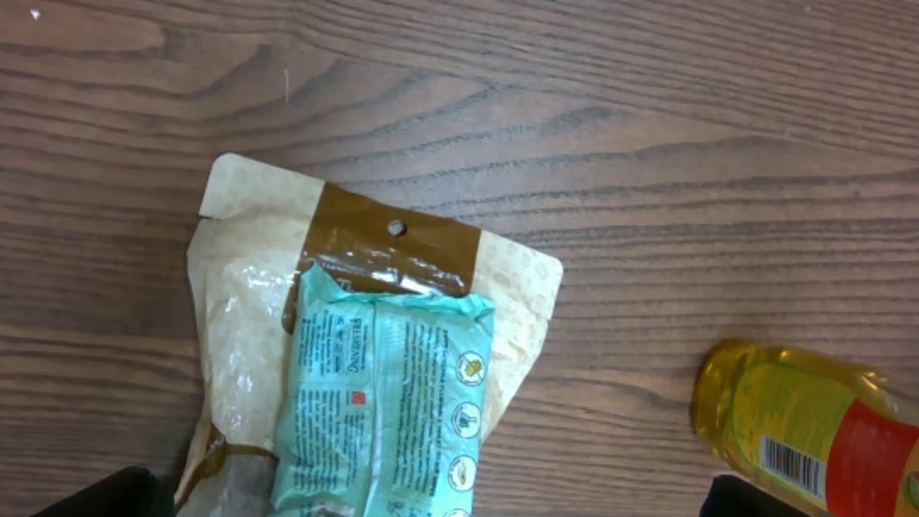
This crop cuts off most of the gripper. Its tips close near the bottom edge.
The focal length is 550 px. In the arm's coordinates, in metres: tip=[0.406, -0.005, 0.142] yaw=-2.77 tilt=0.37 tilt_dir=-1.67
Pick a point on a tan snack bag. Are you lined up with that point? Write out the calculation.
Tan snack bag: pixel (251, 321)
Where the gripper would land: (374, 363)
Gap right in the image ≈ -0.044 m
Gap up in the image ≈ 0.013 m
Image right, in the arm's axes = (cos(yaw), sin(yaw)) = (cos(-2.77), sin(-2.77)) = (-0.932, -0.363)
Image up, in the arm's axes = (-sin(yaw), cos(yaw)) = (0.363, -0.932)
Move = gap right · image right + gap up · image up = -0.044 · (-0.932, -0.363) + 0.013 · (0.363, -0.932) = (0.046, 0.004) m
Goal = tip + move = (0.406, -0.005) + (0.046, 0.004) = (0.452, -0.001) m
Distance to move = √(0.046² + 0.004²) = 0.046 m
Lined up (within 0.02 m)? 0.046 ≥ 0.02, so no
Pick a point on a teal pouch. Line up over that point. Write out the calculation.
Teal pouch: pixel (385, 439)
Where the gripper would land: (374, 363)
Gap right in the image ≈ 0.004 m
Gap up in the image ≈ -0.028 m
Image right, in the arm's axes = (cos(yaw), sin(yaw)) = (cos(-2.77), sin(-2.77)) = (-0.932, -0.363)
Image up, in the arm's axes = (-sin(yaw), cos(yaw)) = (0.363, -0.932)
Move = gap right · image right + gap up · image up = 0.004 · (-0.932, -0.363) + (-0.028) · (0.363, -0.932) = (-0.014, 0.025) m
Goal = tip + move = (0.406, -0.005) + (-0.014, 0.025) = (0.392, 0.020) m
Distance to move = √((-0.014)² + 0.025²) = 0.029 m
Lined up before moving (within 0.02 m)? 0.029 ≥ 0.02, so no
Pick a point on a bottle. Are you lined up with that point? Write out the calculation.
Bottle: pixel (833, 451)
Where the gripper would land: (374, 363)
Gap right in the image ≈ 0.167 m
Gap up in the image ≈ -0.033 m
Image right, in the arm's axes = (cos(yaw), sin(yaw)) = (cos(-2.77), sin(-2.77)) = (-0.932, -0.363)
Image up, in the arm's axes = (-sin(yaw), cos(yaw)) = (0.363, -0.932)
Move = gap right · image right + gap up · image up = 0.167 · (-0.932, -0.363) + (-0.033) · (0.363, -0.932) = (-0.168, -0.030) m
Goal = tip + move = (0.406, -0.005) + (-0.168, -0.030) = (0.238, -0.035) m
Distance to move = √((-0.168)² + (-0.030)²) = 0.171 m
Lined up (within 0.02 m)? 0.171 ≥ 0.02, so no
